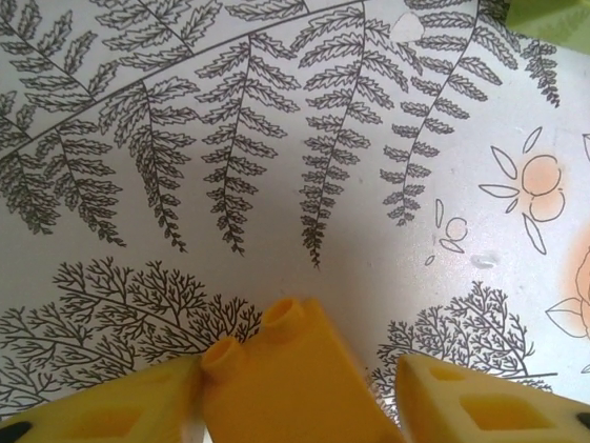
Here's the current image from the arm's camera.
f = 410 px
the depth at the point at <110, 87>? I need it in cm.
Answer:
8.0 centimeters
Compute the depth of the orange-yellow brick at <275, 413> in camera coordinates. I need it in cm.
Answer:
8.1 centimeters
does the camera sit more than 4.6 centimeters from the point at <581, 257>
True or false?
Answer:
true
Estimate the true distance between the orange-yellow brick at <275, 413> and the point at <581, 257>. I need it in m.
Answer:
0.088 meters
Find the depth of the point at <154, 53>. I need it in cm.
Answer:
8.0 centimeters
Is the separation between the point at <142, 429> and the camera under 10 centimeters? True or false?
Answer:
true
